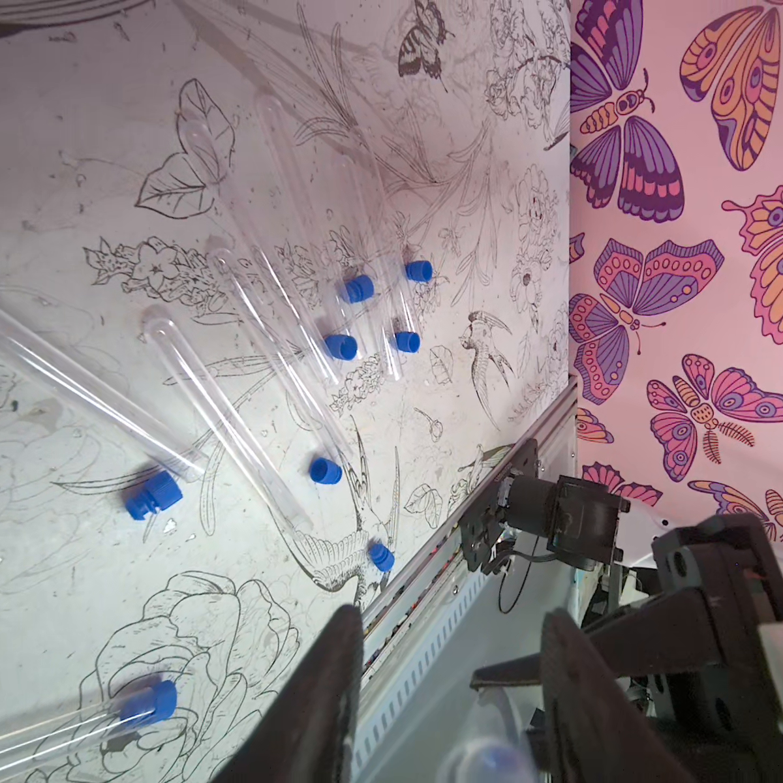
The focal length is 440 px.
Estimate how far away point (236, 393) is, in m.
0.245
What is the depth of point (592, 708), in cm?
7.2
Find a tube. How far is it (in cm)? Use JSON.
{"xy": [162, 333], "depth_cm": 20.6}
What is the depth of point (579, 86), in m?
0.638
